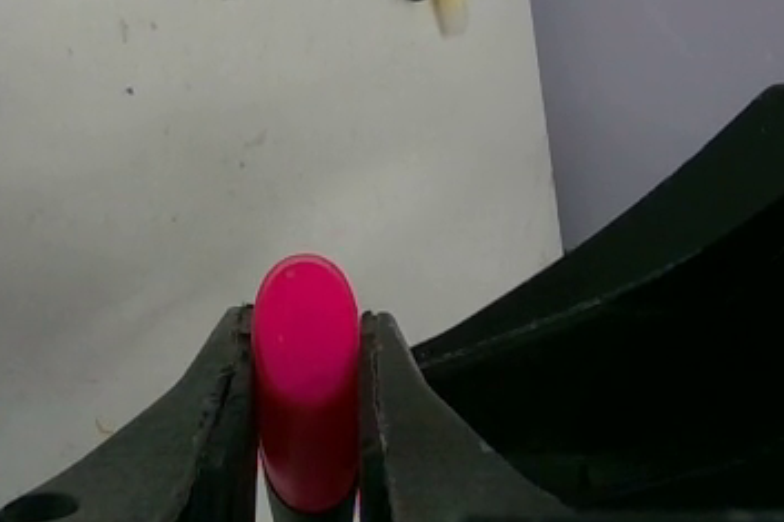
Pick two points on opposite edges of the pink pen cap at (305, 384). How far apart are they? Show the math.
Physical size ≈ 4.0 cm
Endpoints: (305, 256), (305, 512)
Size in pixels = 512 - 256 = 256 px
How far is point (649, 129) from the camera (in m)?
0.73
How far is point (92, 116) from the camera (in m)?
0.28
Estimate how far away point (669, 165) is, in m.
0.73
